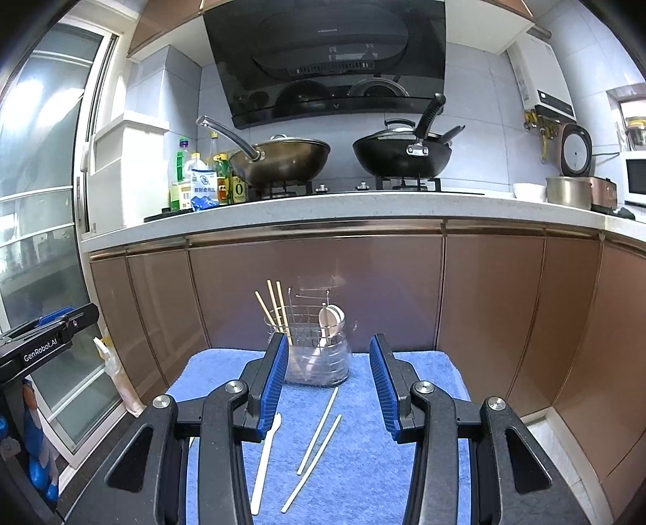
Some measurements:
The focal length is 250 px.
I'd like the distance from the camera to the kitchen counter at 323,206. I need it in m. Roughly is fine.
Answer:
0.45 m
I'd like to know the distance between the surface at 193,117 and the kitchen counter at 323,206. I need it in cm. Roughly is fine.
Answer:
101 cm
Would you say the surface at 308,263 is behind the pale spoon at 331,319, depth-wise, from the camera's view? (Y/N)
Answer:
Y
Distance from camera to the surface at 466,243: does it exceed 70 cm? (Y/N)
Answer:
N
